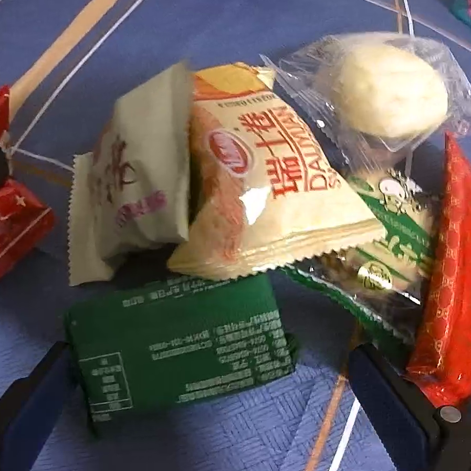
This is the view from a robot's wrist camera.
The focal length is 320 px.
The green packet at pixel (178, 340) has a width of 1.5 inches.
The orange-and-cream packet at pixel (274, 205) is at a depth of 3.5 inches.
